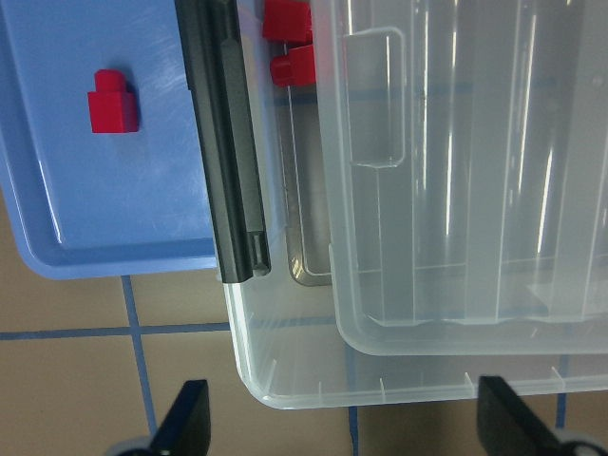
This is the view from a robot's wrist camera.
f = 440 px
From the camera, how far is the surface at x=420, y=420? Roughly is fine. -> 51 centimetres
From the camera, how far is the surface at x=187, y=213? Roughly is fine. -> 45 centimetres
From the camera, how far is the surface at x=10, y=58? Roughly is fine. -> 42 centimetres
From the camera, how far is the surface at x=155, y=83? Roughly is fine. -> 42 centimetres
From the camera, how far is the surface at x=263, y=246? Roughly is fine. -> 29 centimetres
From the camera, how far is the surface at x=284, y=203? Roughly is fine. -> 45 centimetres
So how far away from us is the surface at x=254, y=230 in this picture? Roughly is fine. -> 28 centimetres
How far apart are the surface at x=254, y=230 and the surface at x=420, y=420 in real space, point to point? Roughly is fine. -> 36 centimetres
